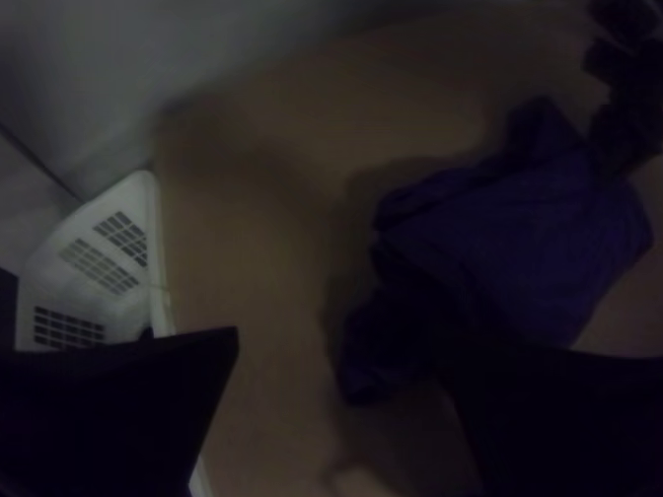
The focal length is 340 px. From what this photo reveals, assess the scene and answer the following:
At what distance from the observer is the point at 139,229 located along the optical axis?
1.800ft

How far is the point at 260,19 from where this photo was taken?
21.61 inches

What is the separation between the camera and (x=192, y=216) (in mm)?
417

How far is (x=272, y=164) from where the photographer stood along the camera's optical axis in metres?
0.422

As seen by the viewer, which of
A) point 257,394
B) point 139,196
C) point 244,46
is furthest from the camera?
point 244,46

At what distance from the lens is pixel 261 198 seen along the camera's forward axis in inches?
15.77

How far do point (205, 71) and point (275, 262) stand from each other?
0.502m

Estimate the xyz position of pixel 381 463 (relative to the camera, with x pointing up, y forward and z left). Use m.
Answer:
(-0.188, 0.252, -0.043)

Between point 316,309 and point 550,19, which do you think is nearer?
point 316,309

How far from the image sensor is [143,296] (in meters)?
0.679

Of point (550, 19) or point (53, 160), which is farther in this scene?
point (53, 160)

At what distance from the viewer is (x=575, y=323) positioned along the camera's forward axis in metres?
0.236

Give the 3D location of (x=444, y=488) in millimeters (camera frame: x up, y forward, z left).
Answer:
(-208, 229, -97)

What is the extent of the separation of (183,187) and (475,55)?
48.4 centimetres

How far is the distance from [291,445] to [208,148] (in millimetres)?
408

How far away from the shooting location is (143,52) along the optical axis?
51.6 cm

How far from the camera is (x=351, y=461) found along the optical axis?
0.849 ft

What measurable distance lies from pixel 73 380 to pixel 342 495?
29.0 cm

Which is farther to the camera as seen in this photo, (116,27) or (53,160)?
(53,160)

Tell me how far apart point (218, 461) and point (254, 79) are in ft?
1.832

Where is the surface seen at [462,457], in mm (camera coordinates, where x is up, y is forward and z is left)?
(-180, 239, -113)

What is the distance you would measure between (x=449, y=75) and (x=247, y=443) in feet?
1.726

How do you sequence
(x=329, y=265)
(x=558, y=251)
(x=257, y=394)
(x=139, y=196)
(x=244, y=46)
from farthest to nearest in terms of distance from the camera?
1. (x=244, y=46)
2. (x=139, y=196)
3. (x=329, y=265)
4. (x=257, y=394)
5. (x=558, y=251)
